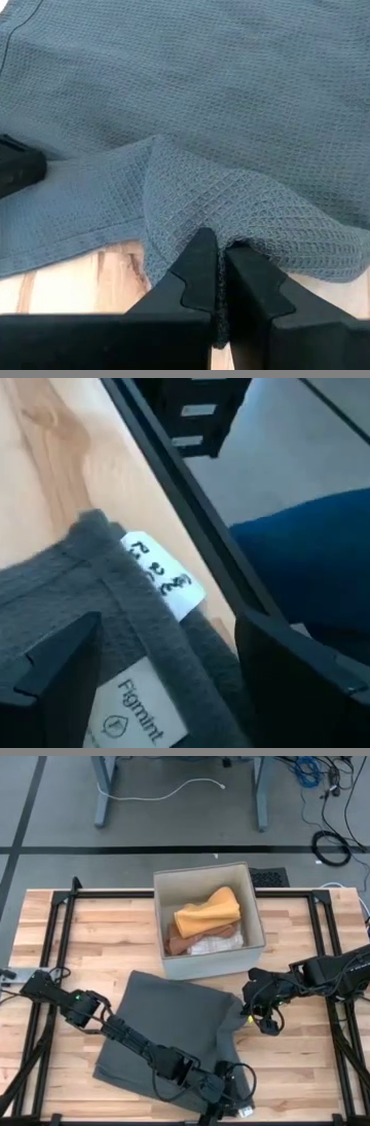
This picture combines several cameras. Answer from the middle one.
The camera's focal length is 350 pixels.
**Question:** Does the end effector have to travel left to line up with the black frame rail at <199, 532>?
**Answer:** no

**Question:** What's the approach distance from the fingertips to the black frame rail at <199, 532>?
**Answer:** 4.1 cm

